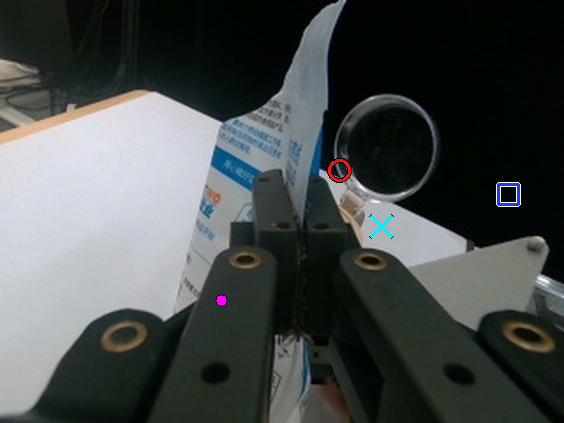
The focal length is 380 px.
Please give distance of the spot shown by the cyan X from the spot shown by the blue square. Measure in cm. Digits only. 103.1
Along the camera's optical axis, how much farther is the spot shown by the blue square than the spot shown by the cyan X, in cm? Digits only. 81.9
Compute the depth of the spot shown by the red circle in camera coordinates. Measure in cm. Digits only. 31.0
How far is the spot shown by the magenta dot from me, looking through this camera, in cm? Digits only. 6.5
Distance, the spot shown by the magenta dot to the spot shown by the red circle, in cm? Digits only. 25.6
